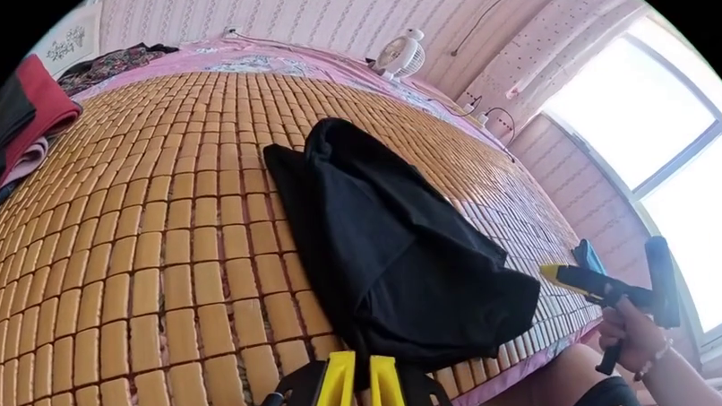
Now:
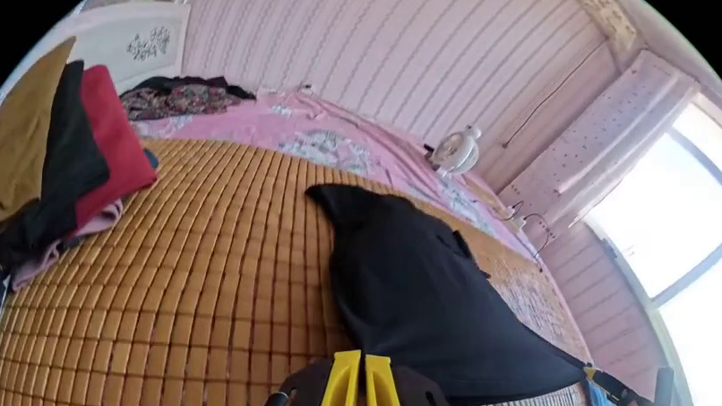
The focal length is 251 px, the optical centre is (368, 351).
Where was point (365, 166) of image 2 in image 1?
[302, 71]
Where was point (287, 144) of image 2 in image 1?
[215, 67]
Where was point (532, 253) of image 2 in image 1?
[500, 146]
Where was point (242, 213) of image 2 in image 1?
[167, 111]
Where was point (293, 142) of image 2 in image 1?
[220, 65]
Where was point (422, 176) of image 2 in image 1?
[367, 77]
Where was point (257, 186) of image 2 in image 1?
[183, 94]
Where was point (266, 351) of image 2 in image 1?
[191, 195]
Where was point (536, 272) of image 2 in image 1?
[508, 163]
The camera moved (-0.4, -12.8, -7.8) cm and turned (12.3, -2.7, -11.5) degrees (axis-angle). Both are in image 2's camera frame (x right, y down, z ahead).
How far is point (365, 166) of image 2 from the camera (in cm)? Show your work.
Same point in image 1: (302, 71)
Lens distortion: too large to triangulate
Depth by eye ≈ 67.8 cm
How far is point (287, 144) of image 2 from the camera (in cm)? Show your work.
Same point in image 1: (215, 67)
Lens distortion: too large to triangulate
Depth by eye ≈ 55.7 cm
